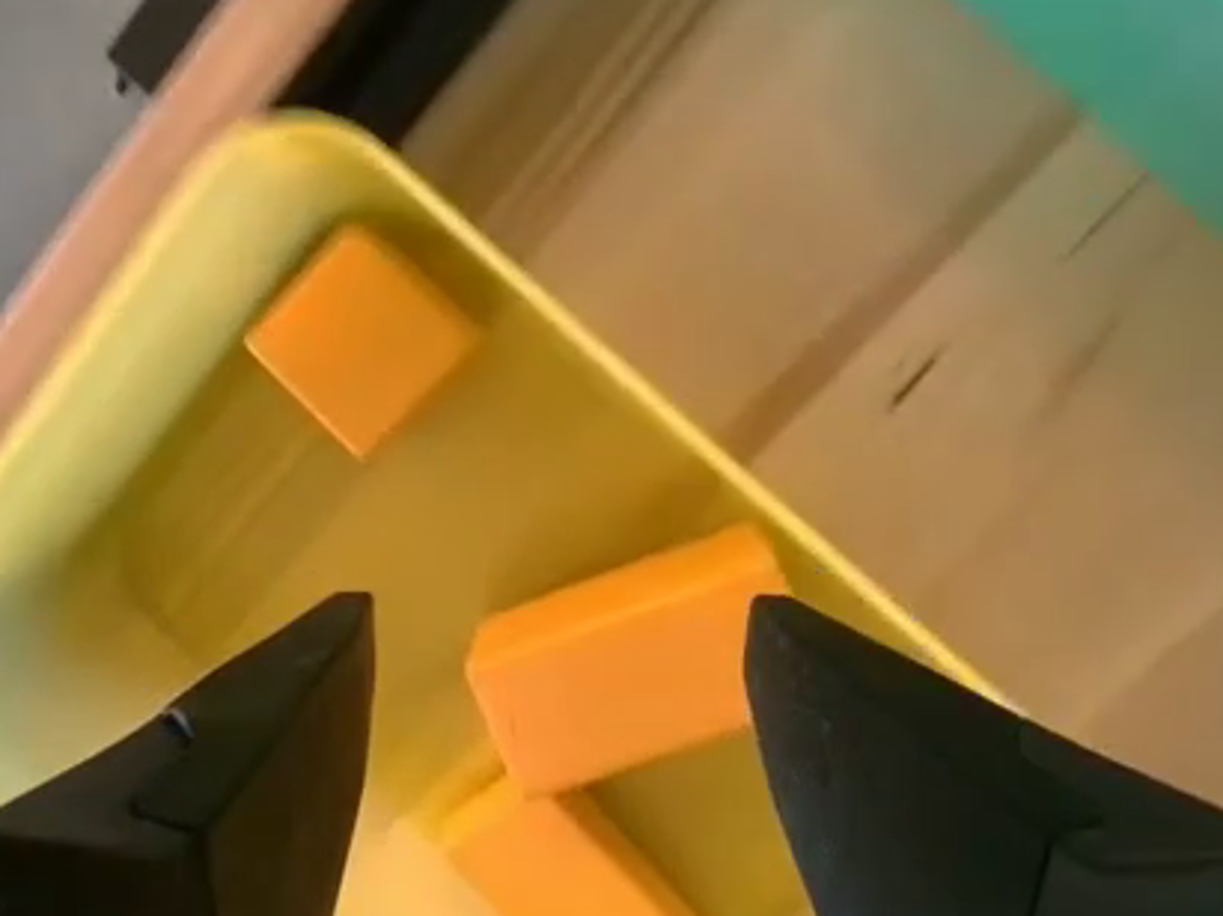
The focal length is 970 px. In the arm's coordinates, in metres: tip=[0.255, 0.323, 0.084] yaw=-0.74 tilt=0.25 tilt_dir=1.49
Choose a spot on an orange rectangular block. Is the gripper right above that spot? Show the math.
Orange rectangular block: at (557, 869)
Spot straight below the gripper: (607, 501)
Offset right in the picture ~ -0.008 m
Offset up in the picture ~ -0.074 m
Picture right, in the arm's axes = (cos(yaw), sin(yaw)) = (cos(-0.74), sin(-0.74)) = (0.738, -0.674)
Picture up, in the arm's axes = (-sin(yaw), cos(yaw)) = (0.674, 0.738)
Move = offset right * picture right + offset up * picture up = -0.008 * (0.738, -0.674) + (-0.074) * (0.674, 0.738) = (-0.056, -0.049) m
New position = tip + move = (0.255, 0.323) + (-0.056, -0.049) = (0.199, 0.274) m
Length of the move = sqrt((-0.056)**2 + (-0.049)**2) = 0.074 m
Lined up (within 0.02 m)? 0.074 >= 0.02, so no
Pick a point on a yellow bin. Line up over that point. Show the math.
Yellow bin: at (168, 513)
Spot straight below the gripper: (607, 501)
Offset right in the picture ~ -0.096 m
Offset up in the picture ~ -0.005 m
Picture right, in the arm's axes = (cos(yaw), sin(yaw)) = (cos(-0.74), sin(-0.74)) = (0.738, -0.674)
Picture up, in the arm's axes = (-sin(yaw), cos(yaw)) = (0.674, 0.738)
Move = offset right * picture right + offset up * picture up = -0.096 * (0.738, -0.674) + (-0.005) * (0.674, 0.738) = (-0.074, 0.061) m
New position = tip + move = (0.255, 0.323) + (-0.074, 0.061) = (0.181, 0.384) m
Length of the move = sqrt((-0.074)**2 + 0.061**2) = 0.096 m
Lined up already (within 0.02 m)? 0.096 >= 0.02, so no
